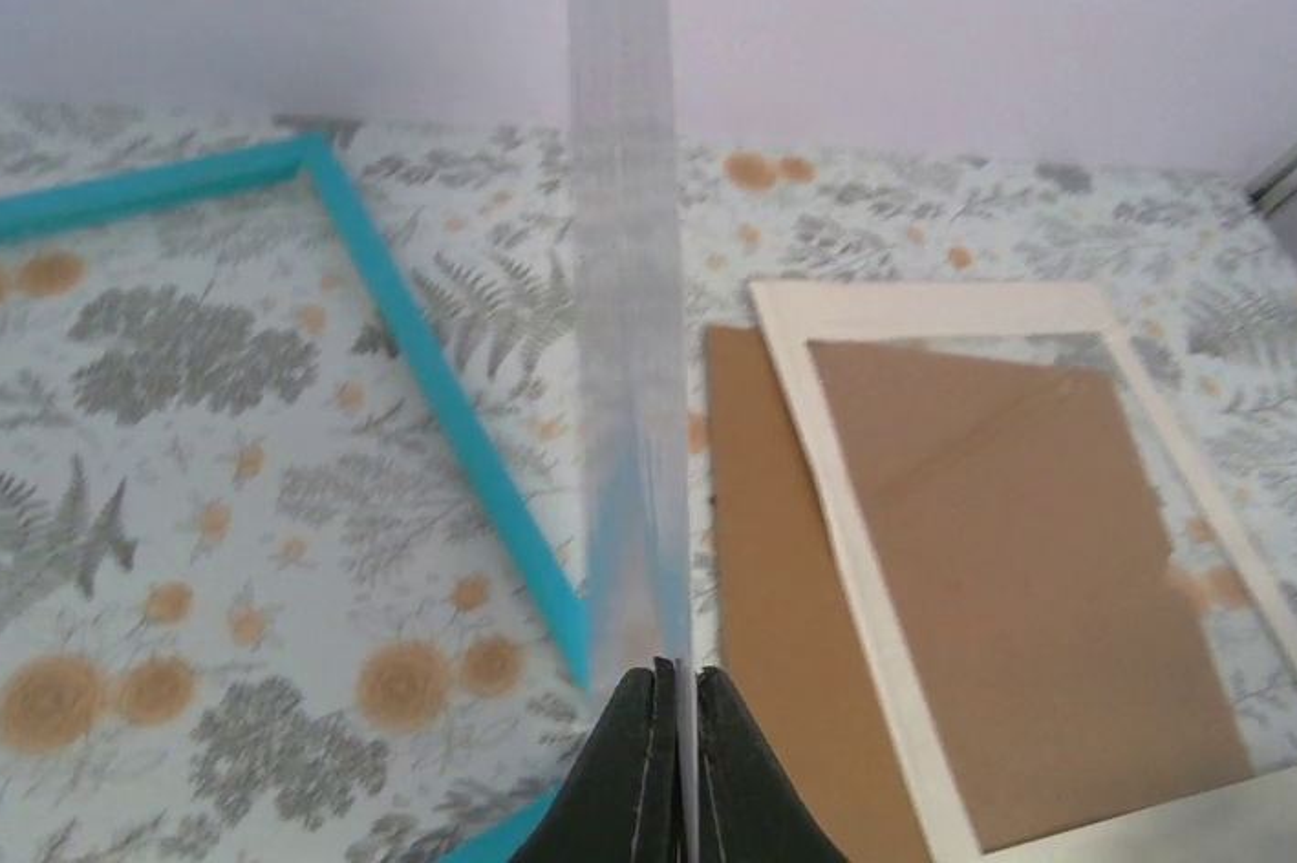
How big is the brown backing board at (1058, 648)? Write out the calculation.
Physical size ≈ 28.5 cm
Endpoints: (956, 357), (1117, 814)
Size in the image = sqrt((1117 - 956)^2 + (814 - 357)^2) = 485 px
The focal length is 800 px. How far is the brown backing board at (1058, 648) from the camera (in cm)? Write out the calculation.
Distance from the camera = focal length * physical size / size in the image = 800 * 28.5 / 485 = 47.0 cm
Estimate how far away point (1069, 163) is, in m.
0.700
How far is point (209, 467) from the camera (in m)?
0.402
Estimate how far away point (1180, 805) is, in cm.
41.9
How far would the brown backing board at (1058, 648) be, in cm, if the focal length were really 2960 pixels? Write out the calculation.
Distance from the camera = focal length * physical size / size in the image = 2960 * 28.5 / 485 = 173.9 cm
